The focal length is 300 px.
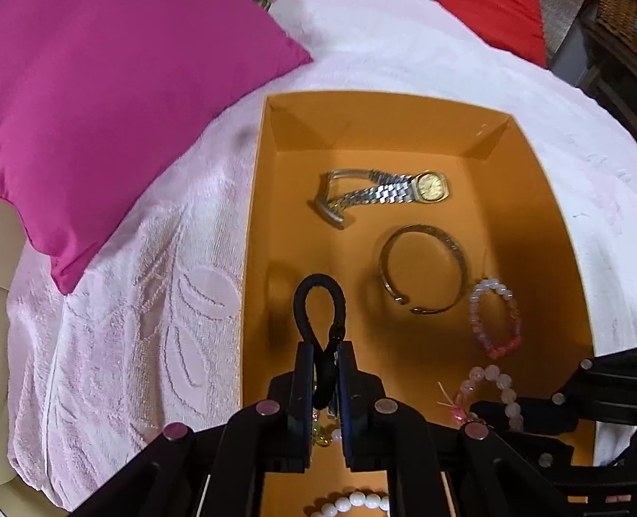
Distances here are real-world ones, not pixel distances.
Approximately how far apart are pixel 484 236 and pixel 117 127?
288 mm

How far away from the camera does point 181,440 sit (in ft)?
0.198

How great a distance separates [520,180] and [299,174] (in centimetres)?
17.7

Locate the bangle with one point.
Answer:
[422,270]

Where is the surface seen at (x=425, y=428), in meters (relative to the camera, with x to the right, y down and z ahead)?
(0.029, 0.046, 0.066)

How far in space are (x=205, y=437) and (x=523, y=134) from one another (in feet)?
0.875

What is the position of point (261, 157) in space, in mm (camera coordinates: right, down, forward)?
(-34, -60, 166)

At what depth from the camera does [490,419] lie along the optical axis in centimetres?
11.4

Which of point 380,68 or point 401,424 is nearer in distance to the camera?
point 401,424

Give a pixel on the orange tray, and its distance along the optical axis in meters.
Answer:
(253, 214), 0.149 meters

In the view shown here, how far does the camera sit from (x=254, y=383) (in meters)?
0.126

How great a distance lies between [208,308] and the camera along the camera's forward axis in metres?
0.184

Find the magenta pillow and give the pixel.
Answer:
[95,89]

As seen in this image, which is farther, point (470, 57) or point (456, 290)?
point (470, 57)

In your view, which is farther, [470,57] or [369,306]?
[470,57]

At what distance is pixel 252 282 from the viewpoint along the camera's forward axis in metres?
0.143

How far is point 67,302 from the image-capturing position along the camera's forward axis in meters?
0.179

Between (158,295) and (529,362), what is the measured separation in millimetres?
269

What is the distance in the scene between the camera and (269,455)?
2.53 inches

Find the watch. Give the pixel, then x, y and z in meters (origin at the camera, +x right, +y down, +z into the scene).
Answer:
(388, 193), at (0.051, -0.049, 0.210)

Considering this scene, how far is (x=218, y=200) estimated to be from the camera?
222 millimetres
